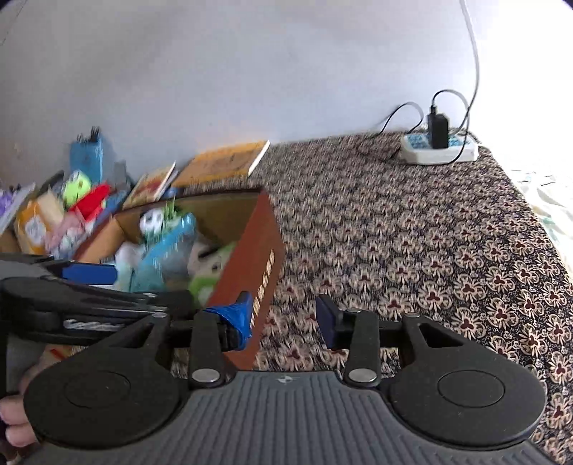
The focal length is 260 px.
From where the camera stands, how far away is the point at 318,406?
4.7 centimetres

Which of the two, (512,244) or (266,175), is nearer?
(512,244)

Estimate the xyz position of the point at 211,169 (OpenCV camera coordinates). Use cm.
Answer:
(-20.7, -17.4, 70.2)

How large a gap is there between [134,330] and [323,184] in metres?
0.483

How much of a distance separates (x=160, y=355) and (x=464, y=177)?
21.31 inches

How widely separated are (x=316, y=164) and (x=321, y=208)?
177 millimetres

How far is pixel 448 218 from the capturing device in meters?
0.361

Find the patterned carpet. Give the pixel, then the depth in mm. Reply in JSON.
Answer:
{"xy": [412, 243], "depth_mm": 345}

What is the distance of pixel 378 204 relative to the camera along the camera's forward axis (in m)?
0.428

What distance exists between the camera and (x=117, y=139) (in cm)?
83.1

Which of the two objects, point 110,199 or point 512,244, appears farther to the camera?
point 110,199

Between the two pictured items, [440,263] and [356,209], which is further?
[356,209]

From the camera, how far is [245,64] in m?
0.610

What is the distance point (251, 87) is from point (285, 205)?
39.6cm

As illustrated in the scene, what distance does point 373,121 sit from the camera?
65.1cm

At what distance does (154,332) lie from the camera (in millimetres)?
73

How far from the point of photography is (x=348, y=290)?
319 mm

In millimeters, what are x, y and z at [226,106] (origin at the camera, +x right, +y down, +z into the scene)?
(-174, -368, 704)
